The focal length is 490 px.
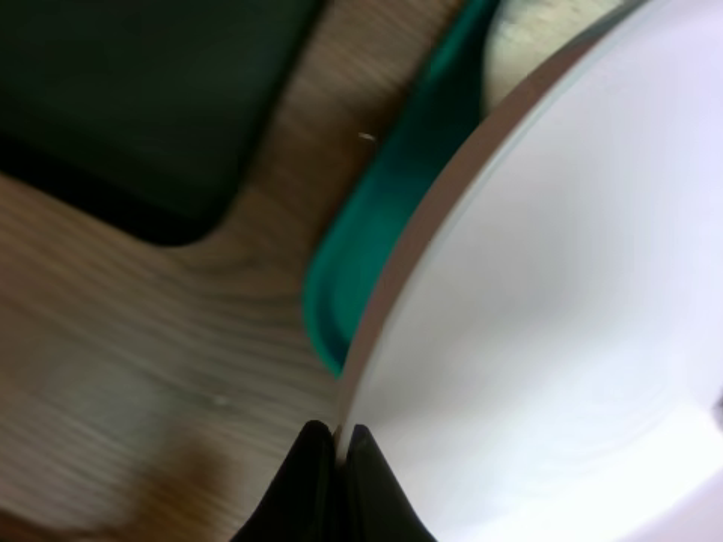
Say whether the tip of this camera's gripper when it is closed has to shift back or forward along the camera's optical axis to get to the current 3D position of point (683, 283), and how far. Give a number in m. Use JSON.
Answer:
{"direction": "forward", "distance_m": 0.032}

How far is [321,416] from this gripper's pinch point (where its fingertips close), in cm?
16.7

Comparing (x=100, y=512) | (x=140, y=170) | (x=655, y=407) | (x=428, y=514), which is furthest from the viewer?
(x=100, y=512)

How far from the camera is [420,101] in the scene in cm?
22.4

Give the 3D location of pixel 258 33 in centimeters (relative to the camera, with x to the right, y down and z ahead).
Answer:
(-4.7, -10.8, 22.0)

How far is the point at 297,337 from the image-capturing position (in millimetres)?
247

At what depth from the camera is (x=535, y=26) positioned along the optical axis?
8.74 inches

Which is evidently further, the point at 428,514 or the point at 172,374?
the point at 172,374

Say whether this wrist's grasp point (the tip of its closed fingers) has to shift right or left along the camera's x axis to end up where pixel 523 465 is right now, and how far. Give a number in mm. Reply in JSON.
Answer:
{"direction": "right", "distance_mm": 48}

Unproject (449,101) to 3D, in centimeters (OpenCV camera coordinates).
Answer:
(4.1, -7.9, 23.2)

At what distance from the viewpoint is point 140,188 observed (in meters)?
0.224

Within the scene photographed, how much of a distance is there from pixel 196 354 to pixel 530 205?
0.194 meters

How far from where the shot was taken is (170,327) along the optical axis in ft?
0.782

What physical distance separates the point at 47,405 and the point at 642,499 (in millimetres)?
261

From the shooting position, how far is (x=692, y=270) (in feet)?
0.414

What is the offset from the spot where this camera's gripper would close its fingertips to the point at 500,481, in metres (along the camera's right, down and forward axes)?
(0.041, 0.020, 0.031)

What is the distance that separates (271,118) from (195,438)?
16.7 cm

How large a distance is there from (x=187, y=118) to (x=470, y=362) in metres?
0.179

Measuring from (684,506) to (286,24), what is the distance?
246 millimetres

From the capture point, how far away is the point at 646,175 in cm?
10.7

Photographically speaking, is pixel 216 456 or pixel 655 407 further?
pixel 216 456

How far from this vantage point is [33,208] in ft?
0.725

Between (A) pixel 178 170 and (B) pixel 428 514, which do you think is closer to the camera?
(B) pixel 428 514

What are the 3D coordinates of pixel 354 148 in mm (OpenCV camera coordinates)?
(-4, -59, 236)

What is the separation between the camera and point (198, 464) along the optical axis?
252 millimetres

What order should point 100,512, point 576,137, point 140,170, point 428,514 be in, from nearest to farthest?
point 576,137, point 428,514, point 140,170, point 100,512

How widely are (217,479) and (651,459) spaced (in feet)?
0.658
